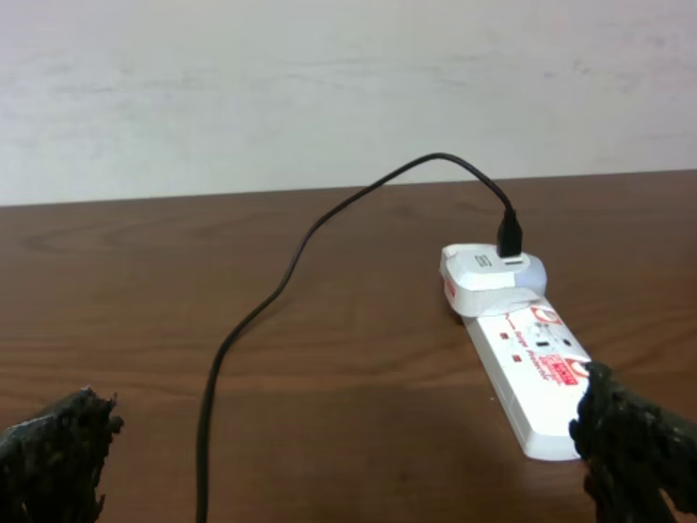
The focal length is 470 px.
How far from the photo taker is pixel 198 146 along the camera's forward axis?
58.4 centimetres

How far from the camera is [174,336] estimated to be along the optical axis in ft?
1.24

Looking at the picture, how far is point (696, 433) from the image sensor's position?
7.2cm

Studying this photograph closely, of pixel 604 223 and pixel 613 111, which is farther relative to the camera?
pixel 613 111

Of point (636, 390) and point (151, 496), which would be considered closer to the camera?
point (151, 496)

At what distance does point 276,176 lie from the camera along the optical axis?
0.61m

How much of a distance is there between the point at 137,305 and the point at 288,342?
151mm

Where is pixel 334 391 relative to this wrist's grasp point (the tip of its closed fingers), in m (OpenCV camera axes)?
(-0.006, 0.054, 0.227)

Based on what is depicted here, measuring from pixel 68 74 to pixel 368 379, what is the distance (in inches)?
19.39

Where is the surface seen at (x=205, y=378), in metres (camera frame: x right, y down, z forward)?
(-0.103, 0.084, 0.336)

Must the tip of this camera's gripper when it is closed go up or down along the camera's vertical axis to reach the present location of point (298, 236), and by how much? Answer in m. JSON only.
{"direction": "up", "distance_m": 0.062}

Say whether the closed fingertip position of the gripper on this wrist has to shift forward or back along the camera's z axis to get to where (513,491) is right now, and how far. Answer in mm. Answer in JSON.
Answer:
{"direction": "forward", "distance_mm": 162}

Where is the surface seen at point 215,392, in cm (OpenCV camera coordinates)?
(-9.2, 9.1, 32.4)

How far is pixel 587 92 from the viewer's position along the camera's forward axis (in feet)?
1.93

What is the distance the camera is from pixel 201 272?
458 millimetres

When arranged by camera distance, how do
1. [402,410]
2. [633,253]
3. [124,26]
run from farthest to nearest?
[124,26] → [633,253] → [402,410]

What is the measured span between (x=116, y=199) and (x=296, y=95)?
27.6 cm

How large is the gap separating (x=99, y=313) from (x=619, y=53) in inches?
25.07

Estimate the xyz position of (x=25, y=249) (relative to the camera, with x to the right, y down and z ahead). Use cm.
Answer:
(-36.1, -1.4, 50.9)

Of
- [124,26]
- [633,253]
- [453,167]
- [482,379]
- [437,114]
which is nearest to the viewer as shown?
[482,379]

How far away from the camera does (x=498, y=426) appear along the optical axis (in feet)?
0.97

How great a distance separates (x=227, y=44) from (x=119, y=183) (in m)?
0.23

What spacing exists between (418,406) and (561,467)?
0.09 m

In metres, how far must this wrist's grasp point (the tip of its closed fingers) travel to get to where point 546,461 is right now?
0.23

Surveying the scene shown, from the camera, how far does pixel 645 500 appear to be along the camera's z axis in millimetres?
83

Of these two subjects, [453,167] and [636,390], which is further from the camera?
[453,167]

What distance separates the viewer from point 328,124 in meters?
0.59
